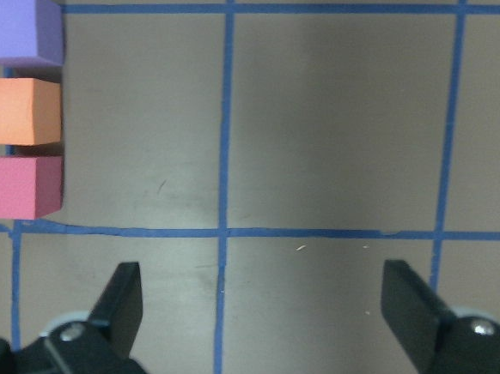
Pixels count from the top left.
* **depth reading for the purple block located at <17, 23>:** 0.36 m.
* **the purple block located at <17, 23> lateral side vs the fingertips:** Left.
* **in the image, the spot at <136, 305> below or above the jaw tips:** Below.
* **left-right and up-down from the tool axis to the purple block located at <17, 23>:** 0.21 m to the left / 0.13 m up.
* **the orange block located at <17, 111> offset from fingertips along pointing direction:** 0.23 m.
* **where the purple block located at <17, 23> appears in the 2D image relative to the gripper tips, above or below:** Above.
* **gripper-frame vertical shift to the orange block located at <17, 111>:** 0.05 m up.
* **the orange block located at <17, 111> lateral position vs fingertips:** 0.22 m to the left.
